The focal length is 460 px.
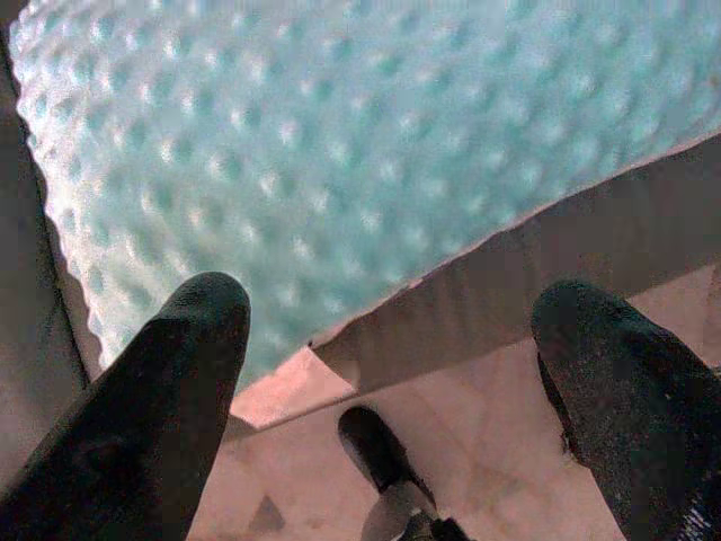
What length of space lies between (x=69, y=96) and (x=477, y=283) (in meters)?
0.211

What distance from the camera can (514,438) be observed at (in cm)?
69.2

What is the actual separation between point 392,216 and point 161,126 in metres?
0.077

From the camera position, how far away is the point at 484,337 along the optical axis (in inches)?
11.25

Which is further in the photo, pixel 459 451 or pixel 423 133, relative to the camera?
pixel 459 451

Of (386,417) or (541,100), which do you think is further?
(386,417)

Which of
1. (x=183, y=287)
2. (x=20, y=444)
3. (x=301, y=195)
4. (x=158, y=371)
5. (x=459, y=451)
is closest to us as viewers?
(x=158, y=371)

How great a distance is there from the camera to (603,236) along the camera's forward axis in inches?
10.57

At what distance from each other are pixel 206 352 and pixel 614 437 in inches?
2.71

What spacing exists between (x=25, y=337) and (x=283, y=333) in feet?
0.724

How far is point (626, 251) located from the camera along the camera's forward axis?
0.276m

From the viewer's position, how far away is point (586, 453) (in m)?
0.085

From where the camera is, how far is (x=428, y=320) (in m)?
0.271

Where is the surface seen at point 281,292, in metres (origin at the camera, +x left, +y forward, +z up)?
(0.026, 0.141, -0.007)

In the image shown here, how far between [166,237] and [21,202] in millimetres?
216

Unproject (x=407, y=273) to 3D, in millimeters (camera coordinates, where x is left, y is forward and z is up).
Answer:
(-14, 149, -1)

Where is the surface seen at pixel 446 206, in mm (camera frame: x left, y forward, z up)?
(-26, 146, 20)

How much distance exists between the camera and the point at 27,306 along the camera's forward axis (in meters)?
0.276

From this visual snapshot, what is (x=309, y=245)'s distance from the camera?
14.0cm

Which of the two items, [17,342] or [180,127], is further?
[17,342]

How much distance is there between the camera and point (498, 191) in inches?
5.95

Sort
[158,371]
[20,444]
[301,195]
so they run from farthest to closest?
1. [20,444]
2. [301,195]
3. [158,371]

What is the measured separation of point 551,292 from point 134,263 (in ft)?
0.391
